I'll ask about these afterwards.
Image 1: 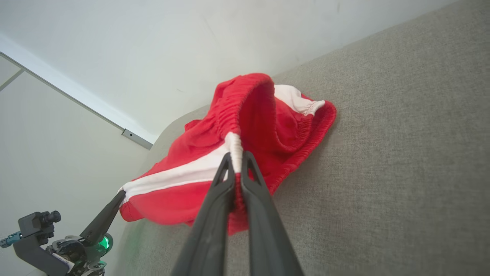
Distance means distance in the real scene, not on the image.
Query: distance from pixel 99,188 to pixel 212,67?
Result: around 842 millimeters
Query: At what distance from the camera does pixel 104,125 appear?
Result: around 963 millimeters
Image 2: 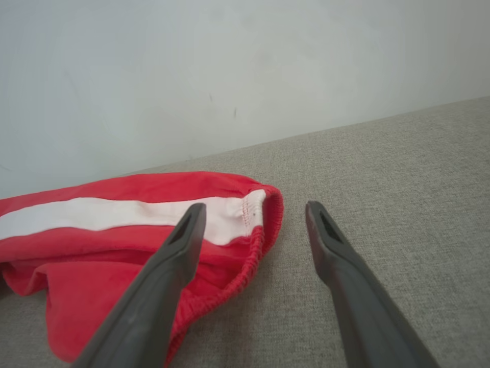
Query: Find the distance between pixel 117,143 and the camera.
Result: around 505 millimeters
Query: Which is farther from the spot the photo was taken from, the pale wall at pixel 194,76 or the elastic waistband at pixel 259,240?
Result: the pale wall
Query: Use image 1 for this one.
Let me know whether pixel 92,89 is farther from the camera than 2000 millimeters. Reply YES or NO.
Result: NO
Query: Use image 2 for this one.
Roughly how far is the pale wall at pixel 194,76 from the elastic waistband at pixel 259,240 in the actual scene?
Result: around 369 millimeters
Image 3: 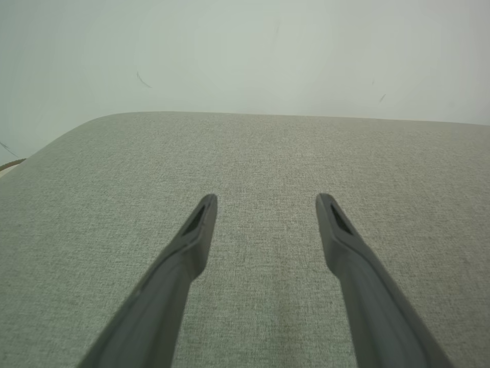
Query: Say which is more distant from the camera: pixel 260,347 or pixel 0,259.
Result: pixel 0,259
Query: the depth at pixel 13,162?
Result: around 663 millimeters
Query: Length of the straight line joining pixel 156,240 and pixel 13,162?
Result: around 714 millimeters
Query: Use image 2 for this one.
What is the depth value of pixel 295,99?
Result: around 412 millimeters
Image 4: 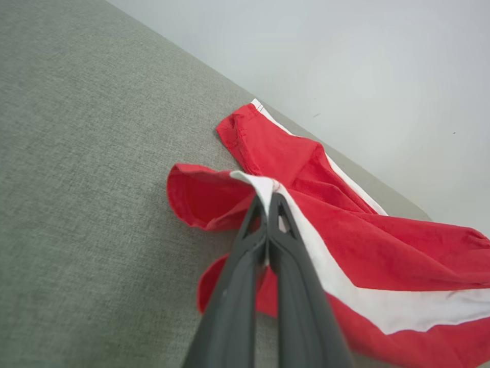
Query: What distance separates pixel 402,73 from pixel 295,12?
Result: around 283 millimeters
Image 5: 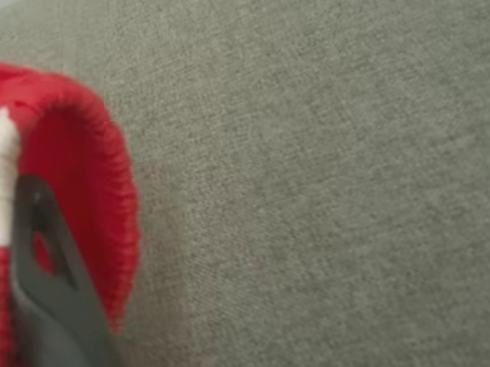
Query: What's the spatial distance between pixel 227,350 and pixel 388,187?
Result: around 43 millimeters
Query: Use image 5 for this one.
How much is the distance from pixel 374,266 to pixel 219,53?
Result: around 77 millimeters
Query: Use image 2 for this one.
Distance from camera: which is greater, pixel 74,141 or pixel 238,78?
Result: pixel 74,141
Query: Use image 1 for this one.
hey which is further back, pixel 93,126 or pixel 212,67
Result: pixel 93,126
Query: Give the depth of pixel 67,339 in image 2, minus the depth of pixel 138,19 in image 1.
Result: -376 millimeters
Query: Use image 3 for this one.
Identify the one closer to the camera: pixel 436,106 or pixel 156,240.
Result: pixel 156,240
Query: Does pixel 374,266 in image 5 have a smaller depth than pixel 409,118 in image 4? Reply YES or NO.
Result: YES
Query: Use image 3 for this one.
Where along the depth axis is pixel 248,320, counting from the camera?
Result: around 151 millimeters
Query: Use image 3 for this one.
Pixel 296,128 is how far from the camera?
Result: around 365 millimeters
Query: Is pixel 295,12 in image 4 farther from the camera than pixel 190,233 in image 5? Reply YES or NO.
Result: YES
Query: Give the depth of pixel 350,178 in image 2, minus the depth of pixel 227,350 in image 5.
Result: 70 millimeters
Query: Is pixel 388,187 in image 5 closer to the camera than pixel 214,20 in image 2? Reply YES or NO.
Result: YES
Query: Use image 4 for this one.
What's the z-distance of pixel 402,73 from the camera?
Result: around 556 millimeters
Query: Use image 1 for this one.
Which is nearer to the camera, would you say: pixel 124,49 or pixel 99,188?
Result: pixel 124,49
